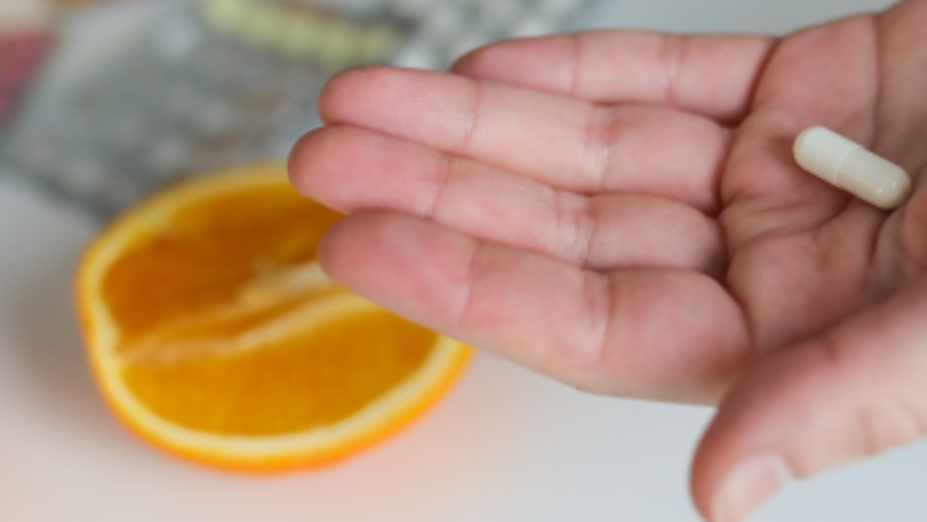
Ignore everything else; how wide is the white capsule pill at <850, 168>, in millimetres? A rough figure will do. Just the number.
Answer:
8
how long the white capsule pill at <850, 168> in real life
Use millimetres. A rough figure will do. Just the number.
Answer:
21
What's the minimum gripper opening that fits around the orange citrus fruit at <248, 330>, in millimetres? A rough figure will do. Just the number.
Answer:
68
how far is it the orange citrus fruit at <248, 330> to the blister pack of pills at <196, 96>
Use millimetres. A rough figure will do. Just the number.
Answer:
93
